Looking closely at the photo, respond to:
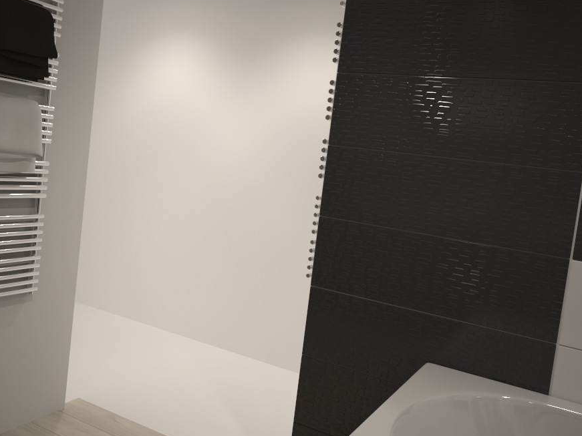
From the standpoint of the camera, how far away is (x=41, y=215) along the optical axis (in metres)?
2.52

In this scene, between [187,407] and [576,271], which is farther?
[187,407]

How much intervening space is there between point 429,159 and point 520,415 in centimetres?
88

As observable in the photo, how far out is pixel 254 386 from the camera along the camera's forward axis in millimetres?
3455

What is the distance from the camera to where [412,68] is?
213 centimetres

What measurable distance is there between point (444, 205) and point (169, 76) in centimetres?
266

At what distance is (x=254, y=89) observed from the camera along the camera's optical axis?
3.82 metres

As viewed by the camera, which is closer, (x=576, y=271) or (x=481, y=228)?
(x=576, y=271)

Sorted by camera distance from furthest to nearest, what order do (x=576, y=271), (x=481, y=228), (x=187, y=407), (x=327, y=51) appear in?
(x=327, y=51) → (x=187, y=407) → (x=481, y=228) → (x=576, y=271)

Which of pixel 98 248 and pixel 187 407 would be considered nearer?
pixel 187 407

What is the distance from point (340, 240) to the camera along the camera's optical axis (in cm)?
229

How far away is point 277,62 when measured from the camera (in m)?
3.73

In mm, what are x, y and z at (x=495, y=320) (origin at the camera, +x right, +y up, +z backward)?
(691, -347, -2038)

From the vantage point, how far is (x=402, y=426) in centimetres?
166

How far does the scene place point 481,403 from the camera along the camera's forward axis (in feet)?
6.23

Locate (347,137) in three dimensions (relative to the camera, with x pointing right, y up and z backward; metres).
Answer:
(0.21, 0.31, -2.26)

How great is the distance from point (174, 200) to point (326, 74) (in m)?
1.41

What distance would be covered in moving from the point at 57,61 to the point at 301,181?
5.51ft

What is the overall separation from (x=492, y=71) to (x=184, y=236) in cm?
263

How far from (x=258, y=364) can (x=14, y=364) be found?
162 cm

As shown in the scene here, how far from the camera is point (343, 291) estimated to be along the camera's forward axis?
2.29 m

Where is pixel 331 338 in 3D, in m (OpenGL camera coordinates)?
(0.16, -0.47, -2.33)

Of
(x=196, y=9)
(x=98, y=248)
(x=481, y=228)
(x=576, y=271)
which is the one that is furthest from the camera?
(x=98, y=248)
